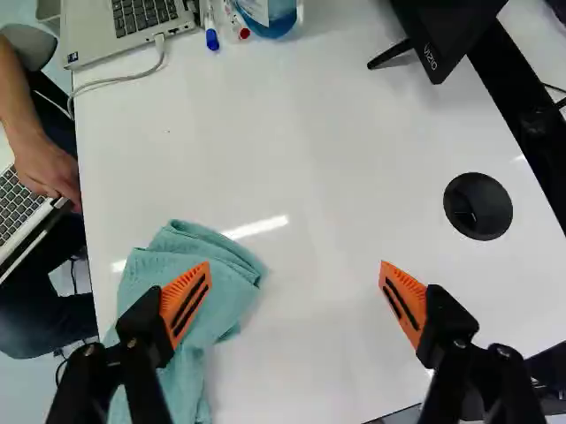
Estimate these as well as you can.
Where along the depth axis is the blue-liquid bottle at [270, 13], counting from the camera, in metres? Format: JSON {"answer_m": 0.28}
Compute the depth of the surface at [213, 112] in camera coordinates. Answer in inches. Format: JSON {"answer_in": 12}
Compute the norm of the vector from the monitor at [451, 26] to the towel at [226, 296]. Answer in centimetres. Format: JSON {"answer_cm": 37}
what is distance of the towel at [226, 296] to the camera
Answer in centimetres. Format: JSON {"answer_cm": 22}
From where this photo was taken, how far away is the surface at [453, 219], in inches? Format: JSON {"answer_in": 10}
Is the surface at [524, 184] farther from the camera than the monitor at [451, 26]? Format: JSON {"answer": true}
